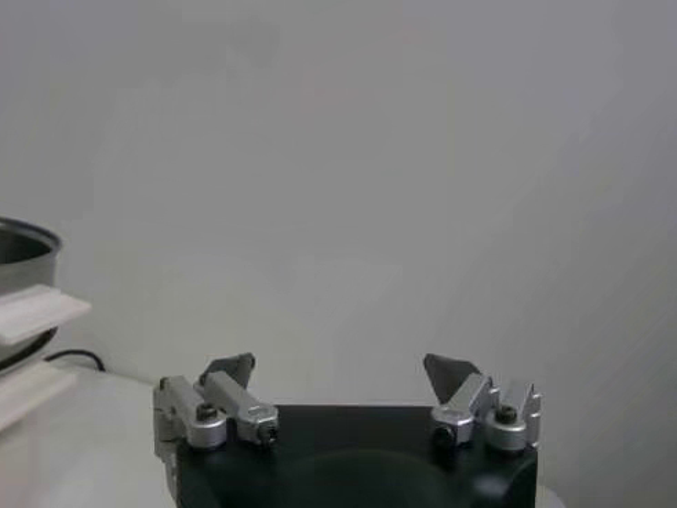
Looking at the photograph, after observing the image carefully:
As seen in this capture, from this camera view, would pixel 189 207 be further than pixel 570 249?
Yes

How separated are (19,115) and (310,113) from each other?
407mm

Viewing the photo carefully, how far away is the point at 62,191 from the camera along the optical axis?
599 mm

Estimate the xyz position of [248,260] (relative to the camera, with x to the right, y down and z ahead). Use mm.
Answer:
(-114, 8, 569)

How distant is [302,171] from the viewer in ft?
1.798

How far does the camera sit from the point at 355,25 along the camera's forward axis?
0.516 meters

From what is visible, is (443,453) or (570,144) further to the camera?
(570,144)

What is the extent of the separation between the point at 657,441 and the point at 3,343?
62.9cm

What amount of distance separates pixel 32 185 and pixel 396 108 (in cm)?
50.3

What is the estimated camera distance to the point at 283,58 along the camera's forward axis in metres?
0.539

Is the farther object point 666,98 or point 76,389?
point 76,389

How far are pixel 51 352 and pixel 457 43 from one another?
66.0 centimetres

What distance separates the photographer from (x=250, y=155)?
558 mm

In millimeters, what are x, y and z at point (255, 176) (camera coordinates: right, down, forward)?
(-104, -97, 559)

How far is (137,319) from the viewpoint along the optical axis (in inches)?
23.56

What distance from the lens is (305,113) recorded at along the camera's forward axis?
541 millimetres

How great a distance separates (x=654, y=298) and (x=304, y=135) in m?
0.428

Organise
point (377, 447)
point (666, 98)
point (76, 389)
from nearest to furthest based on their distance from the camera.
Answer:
point (377, 447)
point (666, 98)
point (76, 389)

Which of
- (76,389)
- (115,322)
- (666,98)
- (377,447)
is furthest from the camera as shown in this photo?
(115,322)

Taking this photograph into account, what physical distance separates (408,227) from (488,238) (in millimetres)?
89

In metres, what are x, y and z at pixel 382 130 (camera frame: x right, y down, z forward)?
(0.050, -0.141, 0.521)

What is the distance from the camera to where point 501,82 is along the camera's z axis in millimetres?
491

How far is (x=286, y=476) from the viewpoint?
0.404 feet
